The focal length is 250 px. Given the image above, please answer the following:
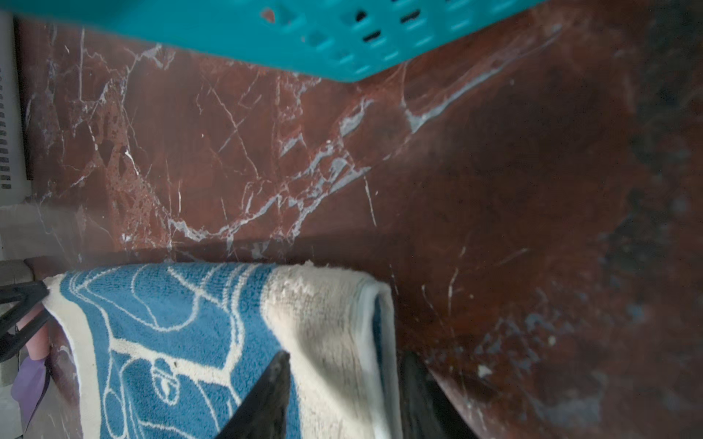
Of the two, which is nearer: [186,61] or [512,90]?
[512,90]

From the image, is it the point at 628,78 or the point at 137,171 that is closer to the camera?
the point at 628,78

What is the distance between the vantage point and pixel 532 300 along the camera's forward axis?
0.269 feet

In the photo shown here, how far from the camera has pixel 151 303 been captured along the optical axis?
0.17 metres

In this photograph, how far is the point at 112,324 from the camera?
213mm

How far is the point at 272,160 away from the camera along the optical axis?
0.431ft

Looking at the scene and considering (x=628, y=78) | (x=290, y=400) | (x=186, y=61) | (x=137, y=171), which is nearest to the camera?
(x=628, y=78)

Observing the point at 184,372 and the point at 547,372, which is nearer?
the point at 547,372

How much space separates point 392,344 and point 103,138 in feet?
0.96

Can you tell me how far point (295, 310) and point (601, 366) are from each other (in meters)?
0.10

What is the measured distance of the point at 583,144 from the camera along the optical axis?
0.07m

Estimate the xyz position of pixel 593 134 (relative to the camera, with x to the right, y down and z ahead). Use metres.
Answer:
(0.074, -0.024, 0.073)

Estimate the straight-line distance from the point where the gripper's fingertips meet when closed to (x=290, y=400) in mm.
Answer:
42

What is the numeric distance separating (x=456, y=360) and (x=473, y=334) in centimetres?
1.2

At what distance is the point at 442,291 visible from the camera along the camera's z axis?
95 millimetres

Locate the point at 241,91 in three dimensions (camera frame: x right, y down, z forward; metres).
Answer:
(-0.057, -0.068, 0.139)

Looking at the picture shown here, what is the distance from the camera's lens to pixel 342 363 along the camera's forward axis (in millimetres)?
94

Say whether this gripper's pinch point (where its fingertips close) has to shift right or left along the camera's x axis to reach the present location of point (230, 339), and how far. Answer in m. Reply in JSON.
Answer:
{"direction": "left", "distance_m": 0.060}

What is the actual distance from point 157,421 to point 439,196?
0.824 feet

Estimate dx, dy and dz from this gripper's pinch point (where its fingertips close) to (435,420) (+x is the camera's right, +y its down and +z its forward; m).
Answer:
(0.025, -0.003, -0.032)

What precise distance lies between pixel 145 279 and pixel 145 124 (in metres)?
0.11

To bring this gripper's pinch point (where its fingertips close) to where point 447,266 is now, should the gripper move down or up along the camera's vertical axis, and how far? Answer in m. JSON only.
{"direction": "up", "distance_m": 0.034}

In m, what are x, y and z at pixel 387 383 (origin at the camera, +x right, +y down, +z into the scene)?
(0.017, 0.057, 0.093)

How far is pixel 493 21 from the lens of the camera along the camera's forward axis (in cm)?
8.1

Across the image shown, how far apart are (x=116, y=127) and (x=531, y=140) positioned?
29.2 cm

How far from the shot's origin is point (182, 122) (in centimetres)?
16.7

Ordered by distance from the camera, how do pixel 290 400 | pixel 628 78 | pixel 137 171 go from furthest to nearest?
pixel 137 171 > pixel 290 400 > pixel 628 78
